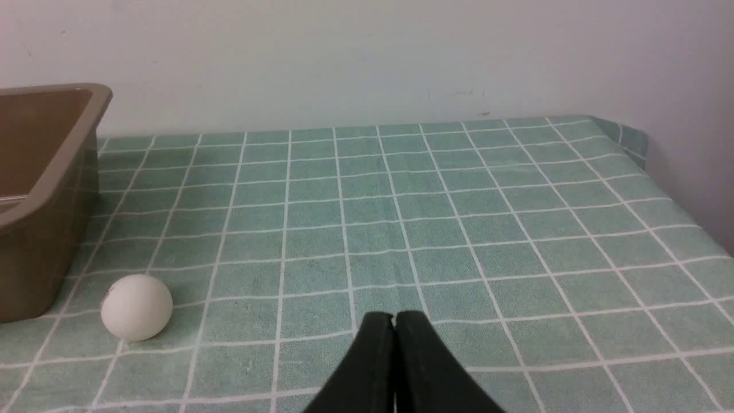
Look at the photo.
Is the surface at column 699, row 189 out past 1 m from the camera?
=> no
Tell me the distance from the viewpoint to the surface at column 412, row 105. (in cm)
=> 57.2 cm or so.
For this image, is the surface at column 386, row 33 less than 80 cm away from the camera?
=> yes
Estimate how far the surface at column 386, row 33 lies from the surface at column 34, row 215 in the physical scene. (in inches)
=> About 14.1 in apart.
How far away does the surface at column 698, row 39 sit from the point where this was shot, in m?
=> That's 0.550 m.
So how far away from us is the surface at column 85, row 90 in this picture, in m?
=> It's 0.443 m away.
